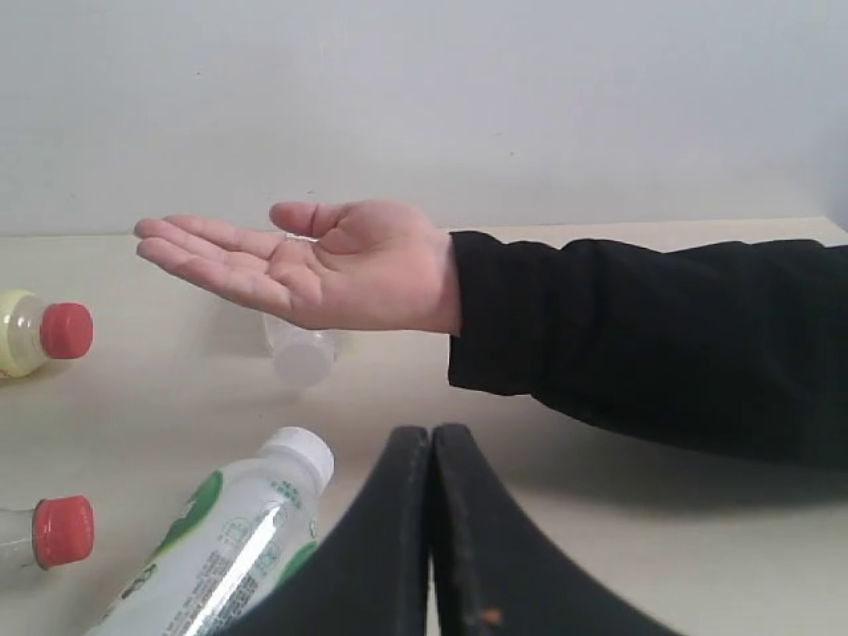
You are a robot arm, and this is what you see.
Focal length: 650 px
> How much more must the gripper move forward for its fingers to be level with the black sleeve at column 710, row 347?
The remaining forward travel before the fingers are even with the black sleeve at column 710, row 347 is 18.0 cm.
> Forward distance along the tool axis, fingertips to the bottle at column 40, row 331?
Measured along the approach axis, the fingertips are short of the bottle at column 40, row 331 by 32.6 cm.
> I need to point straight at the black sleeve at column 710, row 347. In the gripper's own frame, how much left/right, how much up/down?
The alignment correction needed for the black sleeve at column 710, row 347 in the gripper's own frame is 13.7 cm to the right and 6.0 cm down.
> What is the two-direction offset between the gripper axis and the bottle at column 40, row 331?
The alignment correction needed for the bottle at column 40, row 331 in the end effector's frame is 26.6 cm to the left and 11.4 cm down.
